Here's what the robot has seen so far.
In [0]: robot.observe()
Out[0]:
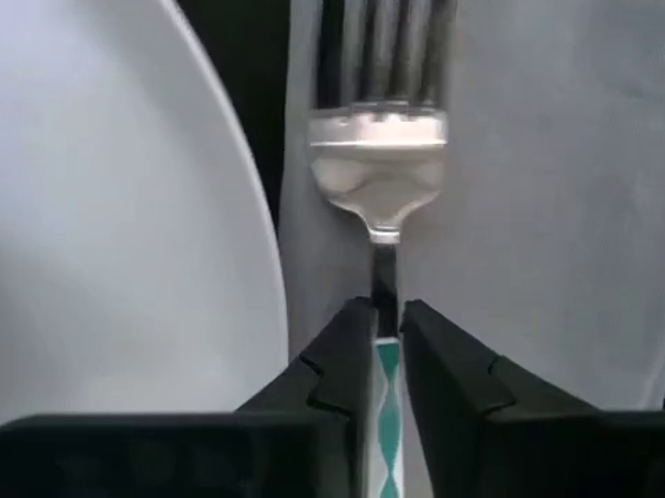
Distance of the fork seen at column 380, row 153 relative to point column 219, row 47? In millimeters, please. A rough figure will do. 48
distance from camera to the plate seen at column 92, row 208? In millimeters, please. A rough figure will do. 120
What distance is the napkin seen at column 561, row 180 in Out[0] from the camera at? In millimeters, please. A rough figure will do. 120
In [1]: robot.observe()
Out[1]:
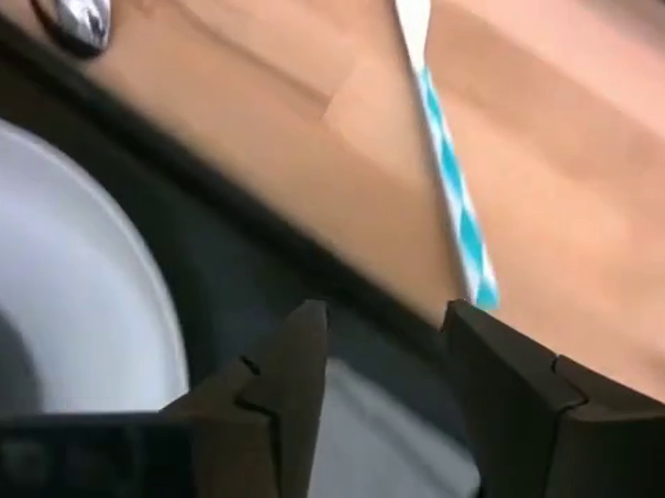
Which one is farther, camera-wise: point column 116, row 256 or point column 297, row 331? point column 116, row 256
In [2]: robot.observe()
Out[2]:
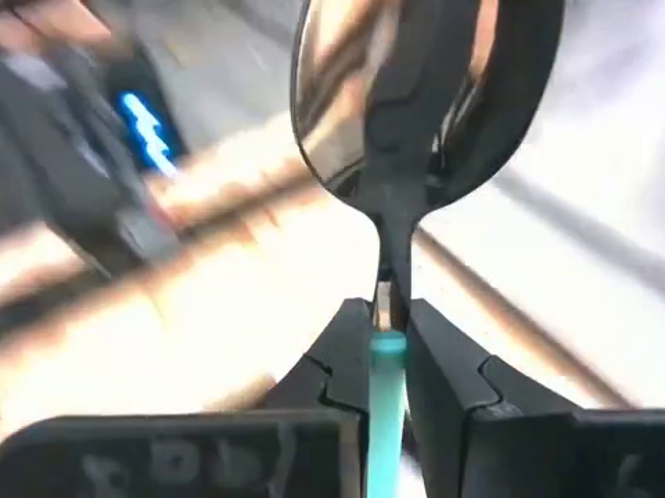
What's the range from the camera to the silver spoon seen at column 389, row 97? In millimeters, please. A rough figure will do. 99
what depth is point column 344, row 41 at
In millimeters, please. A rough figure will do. 96
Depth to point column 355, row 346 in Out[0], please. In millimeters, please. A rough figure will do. 79
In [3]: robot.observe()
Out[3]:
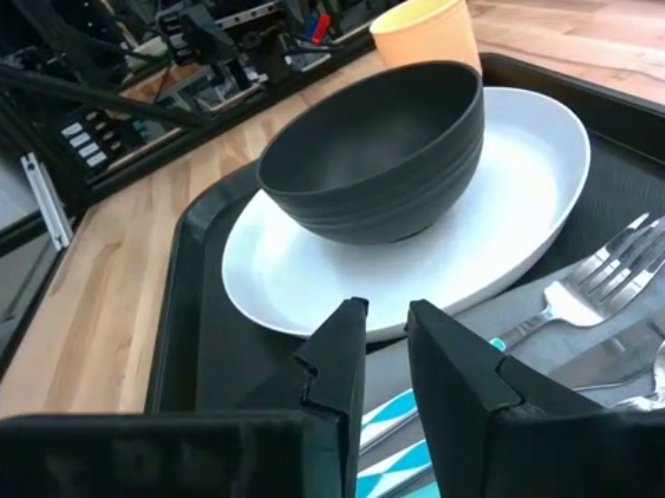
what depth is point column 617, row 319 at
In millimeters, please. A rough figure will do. 191
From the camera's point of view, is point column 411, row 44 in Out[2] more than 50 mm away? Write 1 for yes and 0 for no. 1
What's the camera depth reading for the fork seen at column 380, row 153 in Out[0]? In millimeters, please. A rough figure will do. 102
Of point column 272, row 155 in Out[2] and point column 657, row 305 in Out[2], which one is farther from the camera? point column 272, row 155 in Out[2]
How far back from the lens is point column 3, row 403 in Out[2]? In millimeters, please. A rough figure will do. 534
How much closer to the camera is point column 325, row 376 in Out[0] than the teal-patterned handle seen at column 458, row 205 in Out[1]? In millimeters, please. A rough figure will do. 144
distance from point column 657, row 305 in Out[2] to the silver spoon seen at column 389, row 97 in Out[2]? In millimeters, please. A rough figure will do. 641
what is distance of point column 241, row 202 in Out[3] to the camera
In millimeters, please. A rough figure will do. 471
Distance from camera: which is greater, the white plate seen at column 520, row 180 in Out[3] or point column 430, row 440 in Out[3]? white plate seen at column 520, row 180 in Out[3]
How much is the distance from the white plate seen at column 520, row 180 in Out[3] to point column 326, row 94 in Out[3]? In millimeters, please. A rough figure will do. 402
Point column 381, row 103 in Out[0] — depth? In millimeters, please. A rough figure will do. 100
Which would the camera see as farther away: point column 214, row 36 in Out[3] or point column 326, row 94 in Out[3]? point column 326, row 94 in Out[3]
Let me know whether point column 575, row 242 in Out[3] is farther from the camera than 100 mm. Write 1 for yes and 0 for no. 1
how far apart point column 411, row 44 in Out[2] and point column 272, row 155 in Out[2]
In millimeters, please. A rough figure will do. 773
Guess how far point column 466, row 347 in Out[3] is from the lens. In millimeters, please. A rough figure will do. 79
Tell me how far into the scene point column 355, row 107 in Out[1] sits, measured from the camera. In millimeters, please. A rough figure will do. 222
